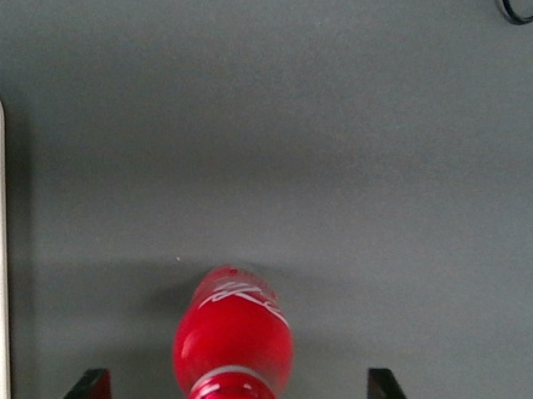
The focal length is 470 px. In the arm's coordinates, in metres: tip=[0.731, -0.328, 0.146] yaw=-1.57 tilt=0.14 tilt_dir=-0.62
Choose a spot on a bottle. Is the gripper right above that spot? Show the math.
Bottle: at (232, 346)
Spot straight below the gripper: (233, 379)
Offset right in the picture ≈ 0.000 m
Offset up in the picture ≈ 0.009 m
Picture right, in the arm's axes = (cos(yaw), sin(yaw)) = (cos(-1.57), sin(-1.57)) = (0.001, -1.000)
Picture up, in the arm's axes = (-sin(yaw), cos(yaw)) = (1.000, 0.001)
Move = offset right * picture right + offset up * picture up = 0.000 * (0.001, -1.000) + 0.009 * (1.000, 0.001) = (0.009, 0.000) m
New position = tip + move = (0.731, -0.328) + (0.009, 0.000) = (0.740, -0.328) m
Distance to move = sqrt(0.009^2 + 0.000^2) = 0.009 m
Lined up (within 0.02 m)? 0.009 < 0.02, so yes
